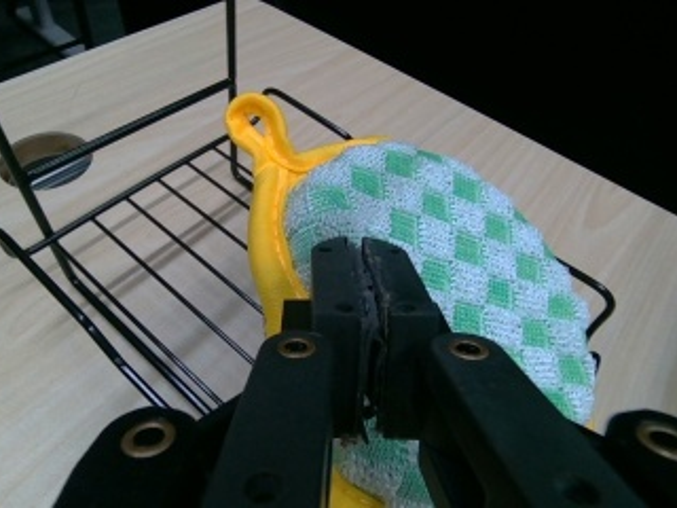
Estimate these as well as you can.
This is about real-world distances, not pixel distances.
Prompt: The point at column 24, row 214 and the point at column 430, row 271: distance?
Response: About 21.3 centimetres apart.

Prompt: Estimate how far the checked cloth at pixel column 460, row 225 lies from the point at column 183, row 81 in the physical scene.
Response: 25.0 centimetres or so.

Prompt: Is the point at column 669, row 314 nearer to the camera than the checked cloth at pixel column 460, row 225, or the other way round?
Response: The checked cloth at pixel column 460, row 225 is closer.

Prompt: What's the z-distance of the point at column 1, row 151 from the camera?
Response: 14.9 centimetres, roughly.

Prompt: Which of the point at column 183, row 81 and the point at column 331, row 225 is at the front, depth-wise?
Response: Closer: the point at column 331, row 225

Prompt: Would you say the point at column 430, row 271 lies more than 7.2 centimetres from where the camera is?
Response: Yes.

